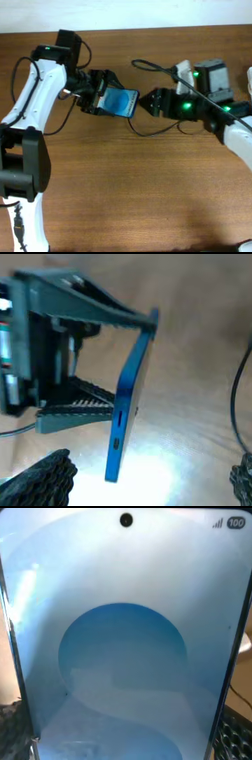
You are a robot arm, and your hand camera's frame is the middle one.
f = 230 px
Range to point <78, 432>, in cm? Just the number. 51.5
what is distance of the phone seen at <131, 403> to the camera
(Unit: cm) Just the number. 11.6
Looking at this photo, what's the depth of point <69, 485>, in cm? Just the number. 9.9
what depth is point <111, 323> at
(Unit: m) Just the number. 0.152
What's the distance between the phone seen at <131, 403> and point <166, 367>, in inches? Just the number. 8.9
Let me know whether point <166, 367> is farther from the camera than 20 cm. Yes.
